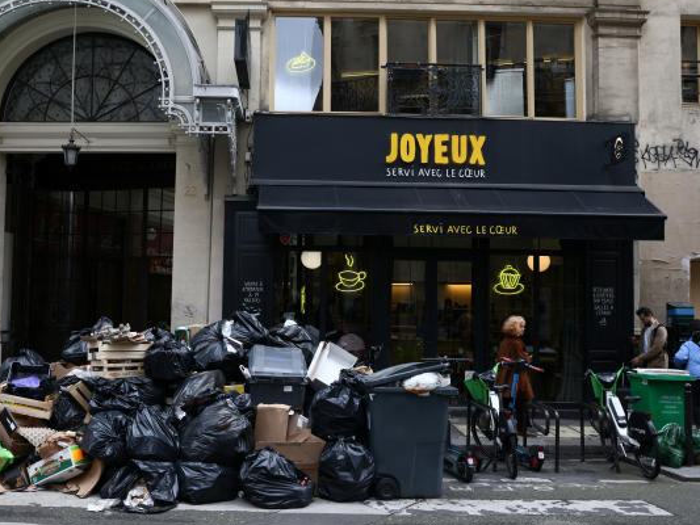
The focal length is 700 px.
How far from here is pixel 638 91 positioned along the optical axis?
39.9 feet

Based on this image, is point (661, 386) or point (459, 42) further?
point (459, 42)

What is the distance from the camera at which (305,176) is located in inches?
454

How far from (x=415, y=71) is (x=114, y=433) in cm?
797

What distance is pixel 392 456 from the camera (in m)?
6.98

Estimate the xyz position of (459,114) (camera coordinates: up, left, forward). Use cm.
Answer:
(252, -185, 1195)

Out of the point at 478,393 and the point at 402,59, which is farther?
the point at 402,59

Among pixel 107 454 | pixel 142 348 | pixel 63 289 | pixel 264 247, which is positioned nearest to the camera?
pixel 107 454

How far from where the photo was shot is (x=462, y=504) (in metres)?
6.83

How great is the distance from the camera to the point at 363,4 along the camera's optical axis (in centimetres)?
1194

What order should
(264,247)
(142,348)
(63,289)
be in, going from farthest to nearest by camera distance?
(63,289), (264,247), (142,348)

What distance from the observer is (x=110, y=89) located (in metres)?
12.1

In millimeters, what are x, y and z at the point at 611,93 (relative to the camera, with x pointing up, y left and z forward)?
(2887, -4454, 12107)

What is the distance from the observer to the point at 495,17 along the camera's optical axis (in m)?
12.2

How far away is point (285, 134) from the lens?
38.1 ft

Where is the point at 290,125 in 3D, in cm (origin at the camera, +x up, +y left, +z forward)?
(231, 100, 1164)

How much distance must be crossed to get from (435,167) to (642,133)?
3.65m

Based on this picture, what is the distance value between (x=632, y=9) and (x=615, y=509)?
8.87 m

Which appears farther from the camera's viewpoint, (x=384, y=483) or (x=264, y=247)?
(x=264, y=247)

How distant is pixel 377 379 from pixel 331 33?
721cm

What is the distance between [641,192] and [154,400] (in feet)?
27.7

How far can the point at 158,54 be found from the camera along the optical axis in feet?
34.6

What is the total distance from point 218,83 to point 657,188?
25.1 ft
